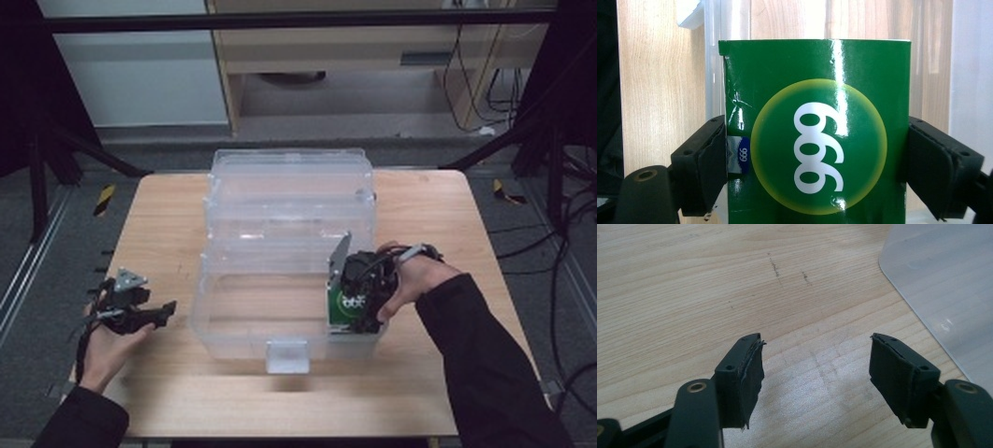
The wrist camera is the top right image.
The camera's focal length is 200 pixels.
Input: Is the spot at pixel [880, 202] more distant from the camera than 0.058 meters?
Output: Yep.
Input: Report the depth value at the green box @ [816, 136]. (in meters) Just the number.
Output: 0.077
Input: depth check: the spot at pixel [842, 125] vs the spot at pixel [942, 65], which is farther
Output: spot at pixel [942, 65]
Input: Find the depth of the spot at pixel [608, 19]. (in meters) Just the number.
Output: 0.225
Input: What is the Euclidean distance between the spot at pixel [942, 65] and the green box @ [816, 136] (meters)? Just the number.
Output: 0.204
Input: Tell me how far it is between the spot at pixel [820, 42] and the spot at pixel [880, 202]. (in meters) Just the number.
Output: 0.067
Input: Is the spot at pixel [820, 42] more than 0.048 meters from where the picture was taken?
Output: Yep.
Input: How far from the camera would you say the spot at pixel [764, 94] is (meters)? Just the number.
Output: 0.077
